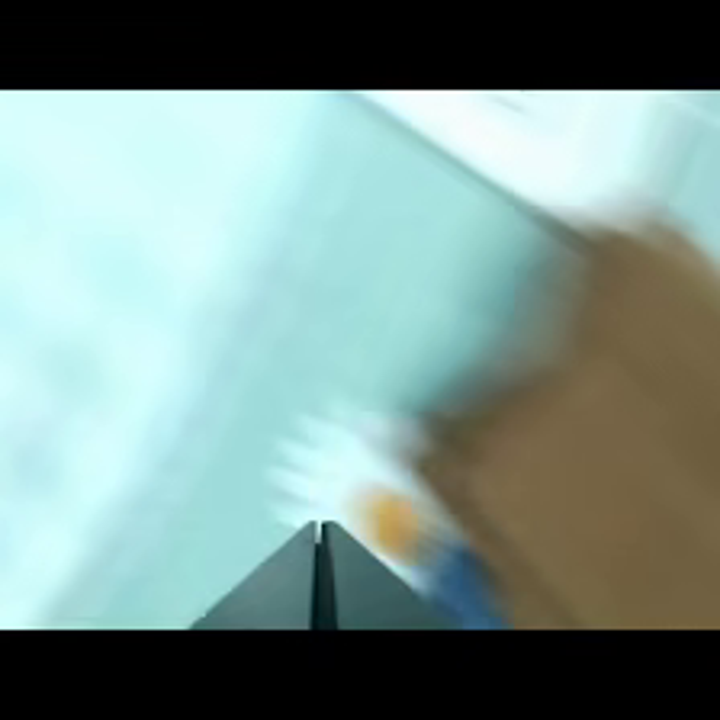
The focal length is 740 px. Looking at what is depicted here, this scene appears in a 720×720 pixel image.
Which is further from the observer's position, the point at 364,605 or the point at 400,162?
the point at 400,162

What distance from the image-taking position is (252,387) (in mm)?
454

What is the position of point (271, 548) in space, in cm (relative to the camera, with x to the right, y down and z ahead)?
(-2.6, 9.2, 45.9)

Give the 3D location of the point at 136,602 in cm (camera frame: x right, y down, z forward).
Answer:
(-11.9, 13.7, 49.8)

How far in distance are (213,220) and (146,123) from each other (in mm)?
77

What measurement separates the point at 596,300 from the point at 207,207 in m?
0.23

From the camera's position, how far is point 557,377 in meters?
0.39

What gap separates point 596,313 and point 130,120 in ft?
1.00

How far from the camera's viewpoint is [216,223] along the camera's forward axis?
0.45m

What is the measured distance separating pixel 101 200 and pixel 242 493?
0.673 ft

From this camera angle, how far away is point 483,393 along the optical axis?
0.41 m

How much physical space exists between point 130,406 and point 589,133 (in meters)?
0.32

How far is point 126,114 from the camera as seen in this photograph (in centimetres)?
46.7

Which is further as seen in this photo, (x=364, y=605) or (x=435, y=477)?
(x=435, y=477)

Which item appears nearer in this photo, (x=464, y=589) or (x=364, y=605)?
(x=364, y=605)

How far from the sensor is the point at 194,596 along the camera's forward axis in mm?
483

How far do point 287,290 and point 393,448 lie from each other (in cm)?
11.2

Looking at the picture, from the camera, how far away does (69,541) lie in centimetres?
51.2

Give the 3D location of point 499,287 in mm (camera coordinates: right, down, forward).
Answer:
(102, -61, 402)

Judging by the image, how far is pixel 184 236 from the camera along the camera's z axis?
0.45 metres

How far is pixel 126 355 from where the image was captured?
1.568 ft
